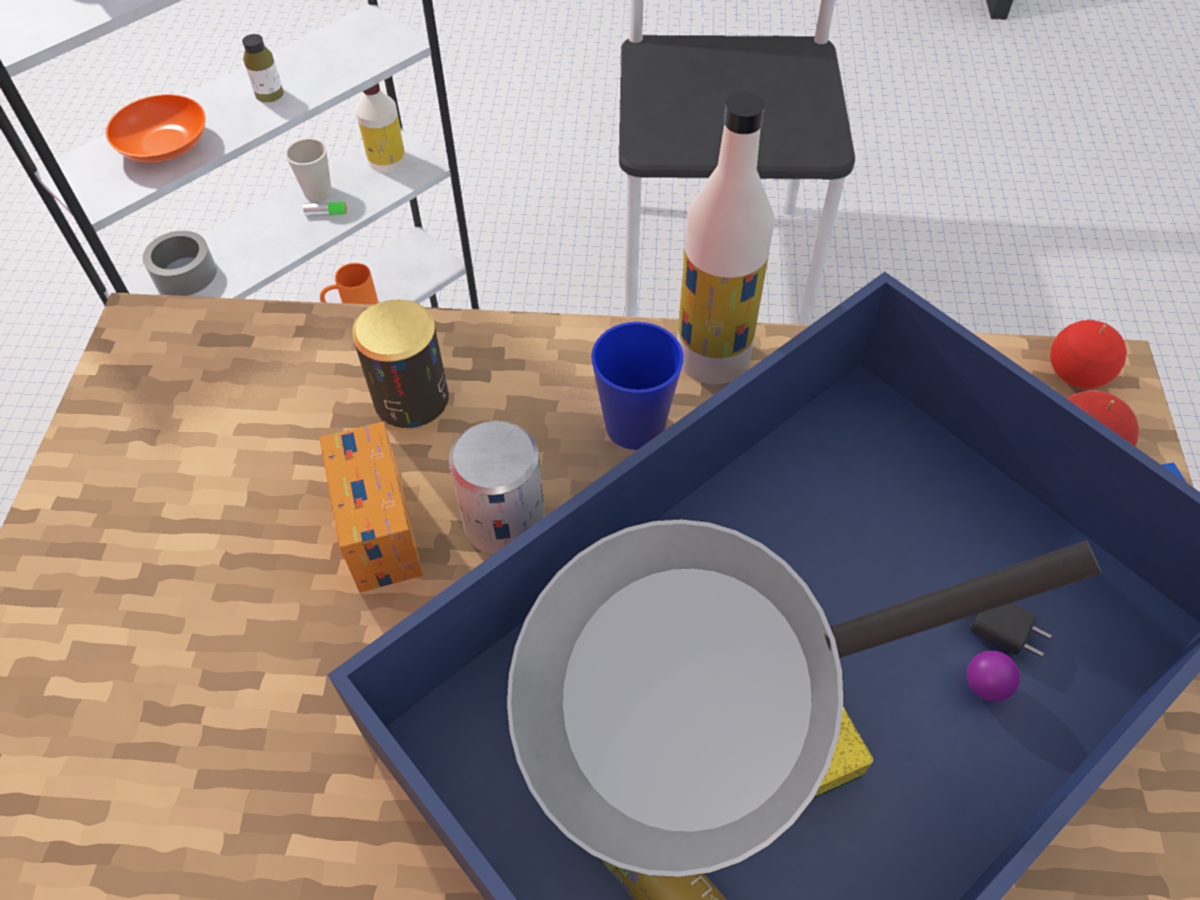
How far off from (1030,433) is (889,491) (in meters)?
0.131

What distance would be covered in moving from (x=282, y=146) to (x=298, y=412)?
1861mm

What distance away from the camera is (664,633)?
2.495 ft

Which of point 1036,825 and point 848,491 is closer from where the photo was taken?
point 1036,825

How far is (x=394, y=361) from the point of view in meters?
0.905

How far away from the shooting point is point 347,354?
3.435 ft

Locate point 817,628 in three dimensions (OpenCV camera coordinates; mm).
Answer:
(147, 121, 692)

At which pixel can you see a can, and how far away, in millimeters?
[401,363], 909 millimeters

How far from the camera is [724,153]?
2.707 feet

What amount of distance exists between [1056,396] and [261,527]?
70.4 centimetres

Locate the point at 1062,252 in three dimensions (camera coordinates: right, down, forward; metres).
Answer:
(1.080, -0.461, 2.389)

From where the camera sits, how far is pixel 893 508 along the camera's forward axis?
36.73 inches

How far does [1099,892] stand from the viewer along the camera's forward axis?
74.7cm

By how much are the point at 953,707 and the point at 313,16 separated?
9.247ft

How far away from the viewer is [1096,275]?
2.346m

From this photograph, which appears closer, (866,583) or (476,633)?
(476,633)

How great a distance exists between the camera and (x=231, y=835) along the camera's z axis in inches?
30.52

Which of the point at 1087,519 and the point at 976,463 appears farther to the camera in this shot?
the point at 976,463

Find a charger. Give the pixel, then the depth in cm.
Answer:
(1008, 628), 84.1 cm
